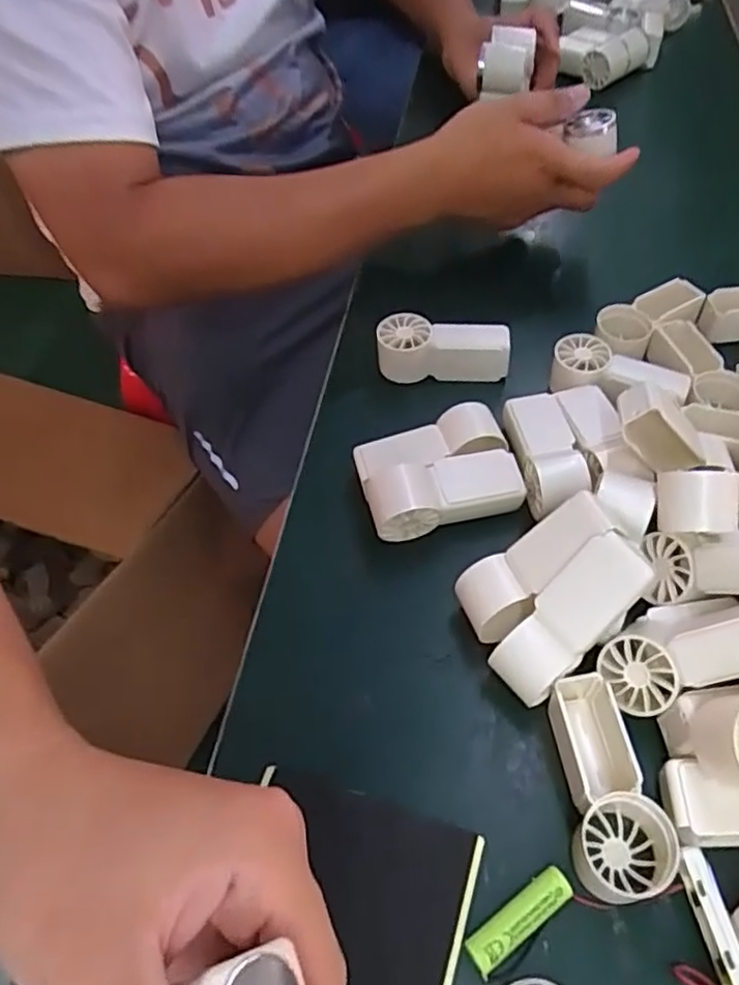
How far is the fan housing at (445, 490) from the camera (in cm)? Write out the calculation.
Edge pixels: (370, 512), (519, 469)
Physical size ≈ 9.5 cm
Apparent size = √((519 - 370)² + (512 - 469)²) = 155 px
Focal length ≈ 670 px
Distance from the camera = focal length × physical size / apparent size = 670 × 9.5 / 155 = 41.1 cm
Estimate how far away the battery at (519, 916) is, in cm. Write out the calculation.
Edge pixels: (473, 962), (565, 875)
Physical size ≈ 5.4 cm
Apparent size = √((565 - 473)² + (962 - 875)²) = 127 px
Distance from the camera = focal length × physical size / apparent size = 670 × 5.4 / 127 = 28.5 cm
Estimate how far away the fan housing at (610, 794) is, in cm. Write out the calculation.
Edge pixels: (582, 675), (638, 902)
Physical size ≈ 10.9 cm
Apparent size = √((638 - 582)² + (902 - 675)²) = 234 px
Distance from the camera = focal length × physical size / apparent size = 670 × 10.9 / 234 = 31.2 cm
